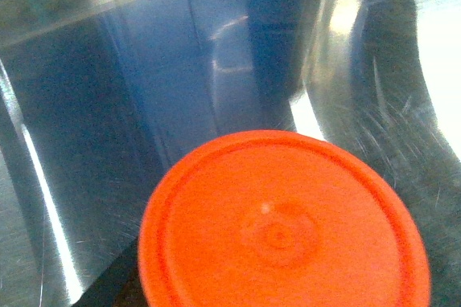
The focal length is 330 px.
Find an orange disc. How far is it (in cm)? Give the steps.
Position in the image: (281, 251)
Endpoints: (139, 244), (421, 244)
Span in the image = 421 - 139 = 282 px
Real span ~ 5.5 cm
Depth = focal length * real span / span in the image = 330 * 5.5 / 282 = 6.4 cm
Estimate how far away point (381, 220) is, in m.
0.064
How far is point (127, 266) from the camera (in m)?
0.071
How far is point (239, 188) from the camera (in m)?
0.067
